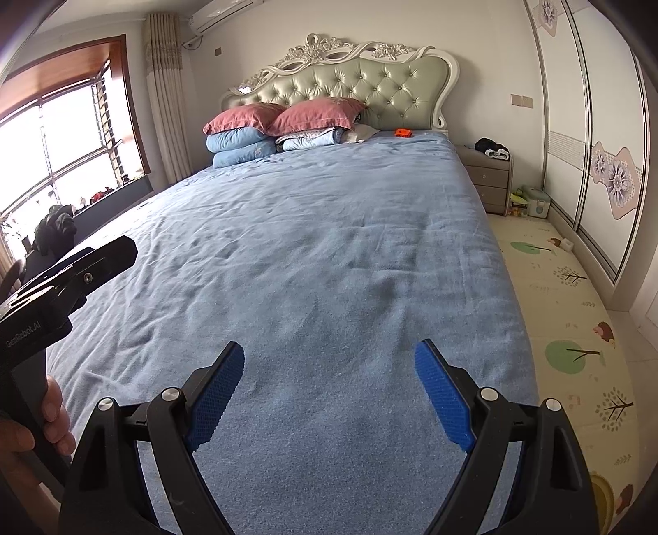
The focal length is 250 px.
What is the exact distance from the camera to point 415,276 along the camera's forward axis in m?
0.280

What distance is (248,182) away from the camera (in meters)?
0.872

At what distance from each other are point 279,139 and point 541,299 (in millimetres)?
1807

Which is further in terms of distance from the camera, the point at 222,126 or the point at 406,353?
the point at 222,126

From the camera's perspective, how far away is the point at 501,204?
1.398 meters

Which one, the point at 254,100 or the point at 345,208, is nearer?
the point at 345,208

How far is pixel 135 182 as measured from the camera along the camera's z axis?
1.681 metres

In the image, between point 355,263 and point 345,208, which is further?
point 345,208

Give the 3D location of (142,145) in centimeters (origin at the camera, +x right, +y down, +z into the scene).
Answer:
(-170.0, -121.0, 162.4)

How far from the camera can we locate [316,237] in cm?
39.1

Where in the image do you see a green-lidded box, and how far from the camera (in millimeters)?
(535, 201), 1334 millimeters

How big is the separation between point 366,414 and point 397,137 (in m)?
1.571

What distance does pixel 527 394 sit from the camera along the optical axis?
14.0cm

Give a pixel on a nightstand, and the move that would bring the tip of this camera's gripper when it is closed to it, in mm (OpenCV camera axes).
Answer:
(489, 180), offset (1079, -678, 1218)

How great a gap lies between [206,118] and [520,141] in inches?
116.94

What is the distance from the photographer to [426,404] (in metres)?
0.154

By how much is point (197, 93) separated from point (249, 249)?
2.786 meters

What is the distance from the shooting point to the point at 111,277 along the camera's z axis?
10.0cm

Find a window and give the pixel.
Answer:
(61,156)

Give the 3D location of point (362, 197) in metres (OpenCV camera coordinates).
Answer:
(0.074, -0.170, 0.520)
